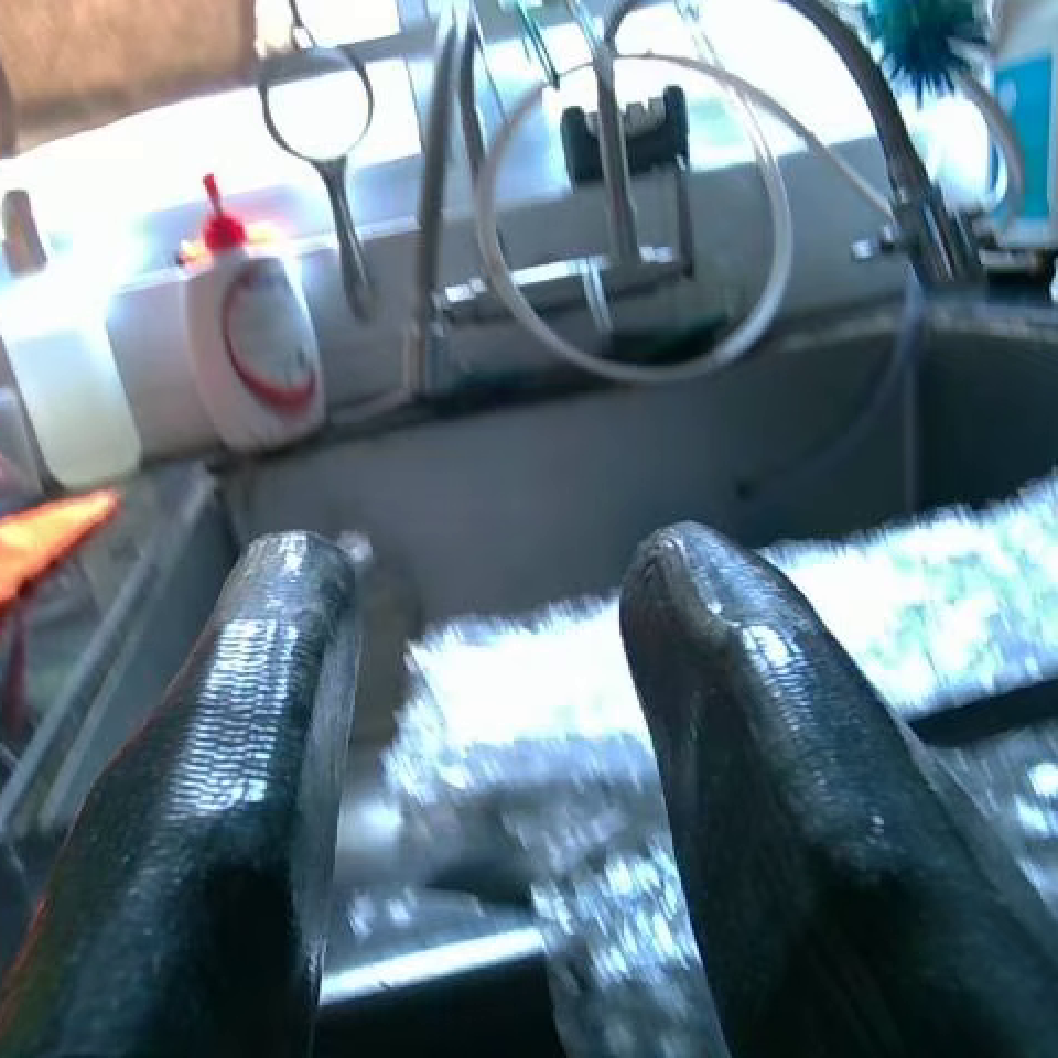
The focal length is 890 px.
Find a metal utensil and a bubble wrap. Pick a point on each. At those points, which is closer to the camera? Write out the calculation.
Metal utensil: at (316, 89), depth ≈ 61.2 cm
Bubble wrap: at (521, 748), depth ≈ 18.1 cm
Comparison: 18.1 < 61.2
Closer: bubble wrap
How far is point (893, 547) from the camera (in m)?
0.225
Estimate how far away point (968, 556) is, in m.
0.213
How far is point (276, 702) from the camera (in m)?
0.066
